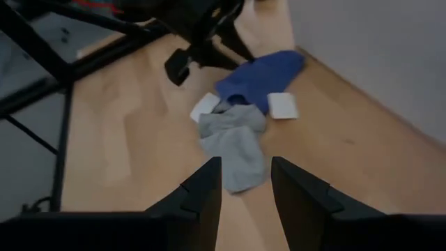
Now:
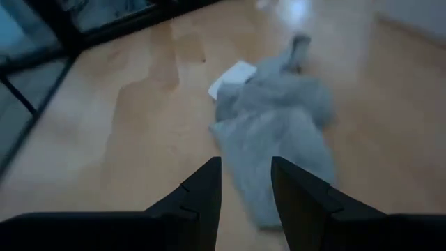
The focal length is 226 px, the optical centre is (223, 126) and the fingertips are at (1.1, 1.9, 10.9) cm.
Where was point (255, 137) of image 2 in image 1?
[224, 148]
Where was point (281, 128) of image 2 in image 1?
[237, 141]
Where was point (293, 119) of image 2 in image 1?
[243, 135]
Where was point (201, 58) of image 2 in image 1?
[179, 87]
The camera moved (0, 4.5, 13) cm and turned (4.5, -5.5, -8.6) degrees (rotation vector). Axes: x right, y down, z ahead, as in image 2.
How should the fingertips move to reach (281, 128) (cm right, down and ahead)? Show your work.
In image 1: (237, 141)
Lens distortion: small
Corrected for the turn = (237, 141) rotated by (-4.5, 5.5, 8.6) degrees = (255, 163)
Disparity in y = 163 - 128 = 35 px
Pixels from centre = 163 - 126 = 37 px
Depth = (focal length * move down - pixels from centre * move ahead) / disparity = (226 * 4.5 - 37 * 13) / 35 = (1017 - 481) / 35 = 536 / 35 = 15.3 cm
Right of the camera = (x - centre x) * depth / focal length = (281 - 223) * 15.3 / 226 = 3.9 cm
Down from the camera = (y - centre y) * depth / focal length = (128 - 126) * 15.3 / 226 = 0.1 cm
From the fingertips = (right, down, depth) - fingertips = (3.9, 0.1, 15.3) - (1.1, 1.9, 10.9) = (2.8, -1.8, 4.4) cm
Would the fingertips close on that exact spot? no
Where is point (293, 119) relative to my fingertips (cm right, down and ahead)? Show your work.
In image 1: (243, 135)
Lens distortion: small
Corrected for the turn = (243, 135) rotated by (-4.5, 5.5, 8.6) degrees = (262, 158)
Disparity in y = 158 - 119 = 39 px
Pixels from centre = 158 - 126 = 32 px
Depth = (focal length * move down - pixels from centre * move ahead) / disparity = (226 * 4.5 - 32 * 13) / 39 = (1017 - 416) / 39 = 601 / 39 = 15.4 cm
Right of the camera = (x - centre x) * depth / focal length = (293 - 223) * 15.4 / 226 = 4.8 cm
Down from the camera = (y - centre y) * depth / focal length = (119 - 126) * 15.4 / 226 = -0.5 cm
From the fingertips = (right, down, depth) - fingertips = (4.8, -0.5, 15.4) - (1.1, 1.9, 10.9) = (3.7, -2.4, 4.5) cm
Would the fingertips close on that exact spot? no
